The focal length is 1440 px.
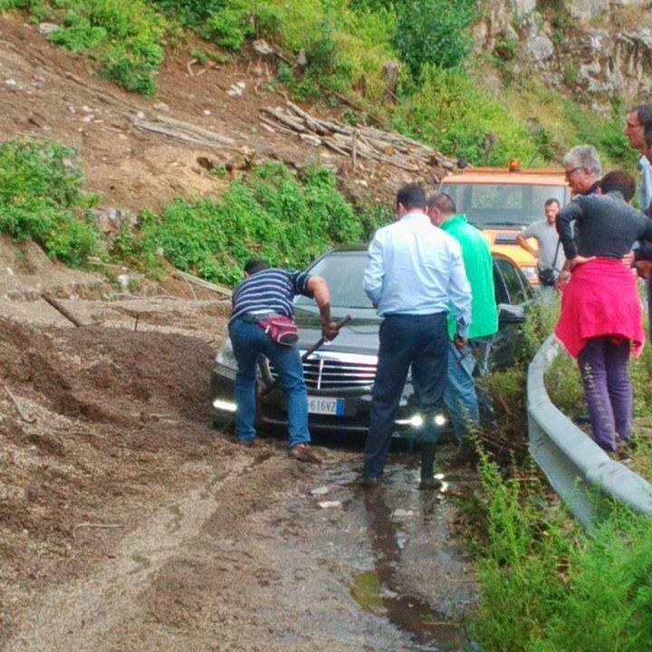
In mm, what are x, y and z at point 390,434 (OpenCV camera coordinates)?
(435, 727, 9680)

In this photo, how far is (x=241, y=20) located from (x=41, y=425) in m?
22.2

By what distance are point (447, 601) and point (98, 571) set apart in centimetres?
171

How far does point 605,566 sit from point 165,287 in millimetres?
15287

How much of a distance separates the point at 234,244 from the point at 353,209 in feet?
14.4

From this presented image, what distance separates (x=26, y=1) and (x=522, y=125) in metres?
15.5

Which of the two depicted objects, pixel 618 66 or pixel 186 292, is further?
pixel 618 66

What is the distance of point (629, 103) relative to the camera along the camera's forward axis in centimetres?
4859

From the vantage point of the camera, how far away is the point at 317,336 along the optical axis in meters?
11.7

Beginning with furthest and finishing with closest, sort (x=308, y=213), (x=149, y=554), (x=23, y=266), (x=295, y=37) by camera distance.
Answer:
1. (x=295, y=37)
2. (x=308, y=213)
3. (x=23, y=266)
4. (x=149, y=554)

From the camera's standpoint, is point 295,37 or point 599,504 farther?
point 295,37

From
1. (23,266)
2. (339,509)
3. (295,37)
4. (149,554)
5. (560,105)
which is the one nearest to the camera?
(149,554)

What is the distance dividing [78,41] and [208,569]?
2139cm

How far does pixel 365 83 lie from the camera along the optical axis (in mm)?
32469

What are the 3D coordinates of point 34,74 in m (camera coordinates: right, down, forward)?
(-5.12, -4.42, 25.34)

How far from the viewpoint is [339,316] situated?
12.3m

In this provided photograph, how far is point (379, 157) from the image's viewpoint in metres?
28.8

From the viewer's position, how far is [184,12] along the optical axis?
30578 millimetres

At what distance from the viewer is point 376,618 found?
262 inches

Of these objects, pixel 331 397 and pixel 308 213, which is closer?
pixel 331 397

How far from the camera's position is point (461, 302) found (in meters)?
9.67

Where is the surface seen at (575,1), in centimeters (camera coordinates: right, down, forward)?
(825, -1074, 4766)

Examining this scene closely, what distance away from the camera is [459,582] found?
23.7 feet
